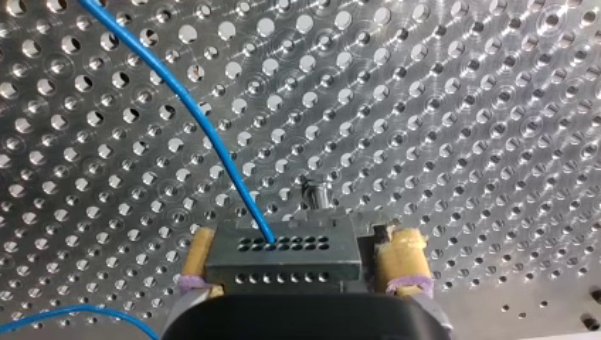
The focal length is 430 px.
**How much more remote from the camera is pixel (20, 305) than pixel (6, 189)?
A) 4.5 cm
B) 3.1 cm**
A)

**depth of the pin @ (316, 191)
A) 49.3 cm
B) 26.4 cm**
B)

**Report the depth value at pixel (583, 163).
A) 26.9 cm
B) 53.2 cm
C) 6.9 cm
D) 13.6 cm**
A)

**Report the depth value at pixel (107, 282).
A) 29.7 cm
B) 62.7 cm**
A)

